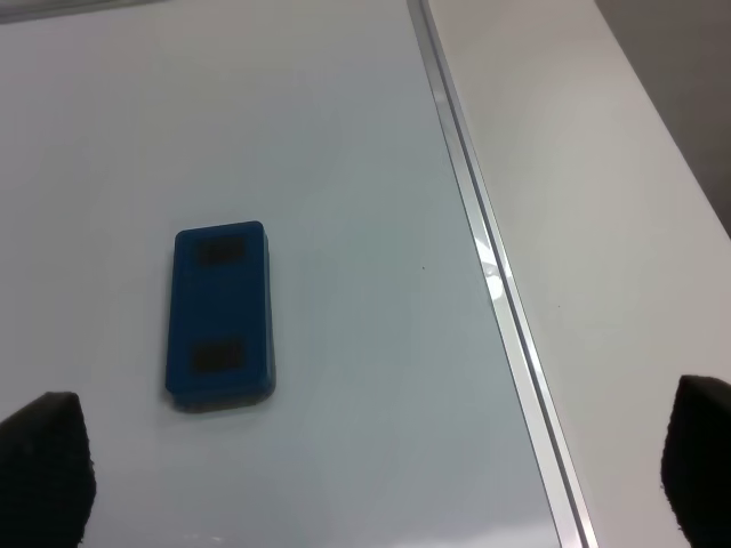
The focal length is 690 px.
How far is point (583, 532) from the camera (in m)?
0.334
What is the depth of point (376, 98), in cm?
53.0
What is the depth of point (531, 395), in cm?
38.0
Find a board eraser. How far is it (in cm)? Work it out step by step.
Location: (219, 337)
Edge pixels: (169, 319), (269, 313)
Size in the image = sqrt((269 - 169)^2 + (319 - 313)^2) = 100 px
Actual size ≈ 5.6 cm
Distance from the camera = focal length * actual size / size in the image = 690 * 5.6 / 100 = 38.6 cm
